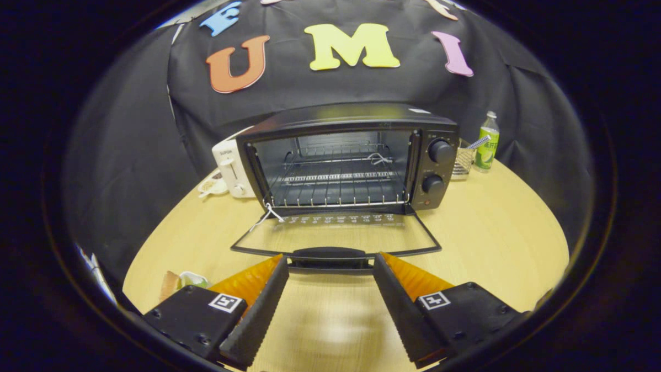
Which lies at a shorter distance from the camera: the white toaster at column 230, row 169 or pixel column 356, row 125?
Pixel column 356, row 125.
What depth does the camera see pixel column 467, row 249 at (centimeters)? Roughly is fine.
About 20 centimeters.
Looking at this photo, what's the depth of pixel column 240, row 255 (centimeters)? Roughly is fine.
About 25 centimeters.
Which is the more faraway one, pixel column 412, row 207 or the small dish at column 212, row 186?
The small dish at column 212, row 186.
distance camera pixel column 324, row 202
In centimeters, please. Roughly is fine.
About 31 centimeters.
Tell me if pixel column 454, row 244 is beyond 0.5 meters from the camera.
No.
